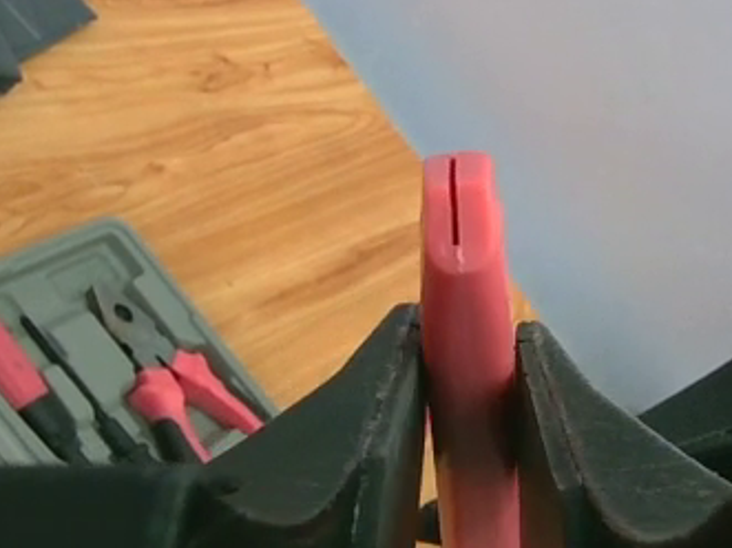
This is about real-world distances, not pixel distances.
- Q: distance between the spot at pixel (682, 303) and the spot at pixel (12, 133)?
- approximately 53.6 centimeters
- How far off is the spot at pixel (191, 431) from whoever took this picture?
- approximately 44.6 centimeters
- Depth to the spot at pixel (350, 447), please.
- approximately 9.0 centimeters
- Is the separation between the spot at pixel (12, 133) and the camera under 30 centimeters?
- no
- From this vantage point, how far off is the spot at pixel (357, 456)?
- approximately 8.7 centimeters
